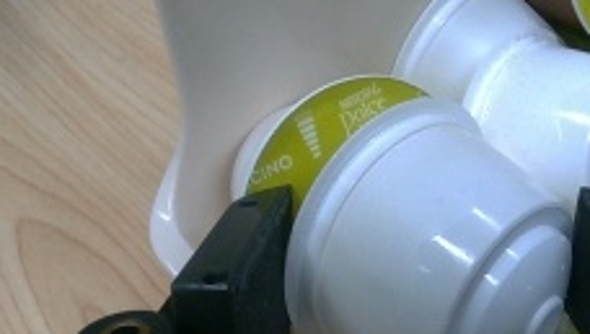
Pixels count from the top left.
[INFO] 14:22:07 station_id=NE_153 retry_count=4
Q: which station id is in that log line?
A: NE_153
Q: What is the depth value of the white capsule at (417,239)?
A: 77 millimetres
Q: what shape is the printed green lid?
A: The green lid is round, like a flat disc.
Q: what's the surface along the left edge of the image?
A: light wood-grain surface
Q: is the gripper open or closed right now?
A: It's partly open, with its black jaws on either side of a white capsule.
